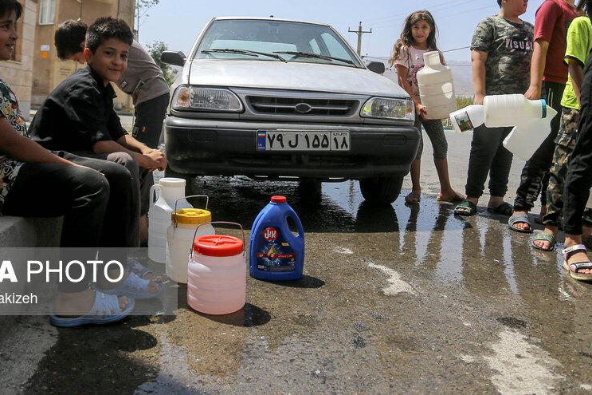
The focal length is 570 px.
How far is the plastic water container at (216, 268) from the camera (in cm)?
235.2
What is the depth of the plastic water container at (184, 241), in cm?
271.1
